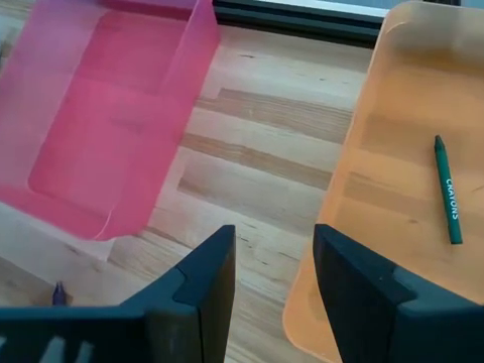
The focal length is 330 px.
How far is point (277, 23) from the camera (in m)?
0.324
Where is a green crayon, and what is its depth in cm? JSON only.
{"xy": [448, 192], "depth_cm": 25.8}
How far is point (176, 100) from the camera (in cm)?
30.2
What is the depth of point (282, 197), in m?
0.296
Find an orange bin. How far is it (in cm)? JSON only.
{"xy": [443, 120], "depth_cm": 27.7}
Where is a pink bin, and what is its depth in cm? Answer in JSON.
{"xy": [91, 111], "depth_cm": 37.0}
